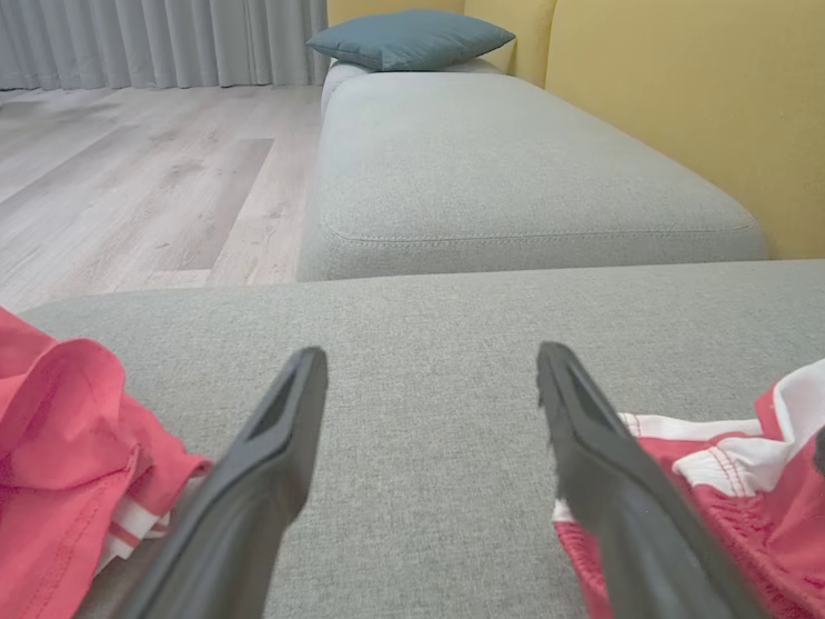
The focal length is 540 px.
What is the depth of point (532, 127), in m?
0.88
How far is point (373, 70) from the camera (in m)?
1.57
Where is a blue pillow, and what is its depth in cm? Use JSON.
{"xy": [421, 39], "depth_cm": 153.7}
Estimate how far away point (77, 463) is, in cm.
20.5
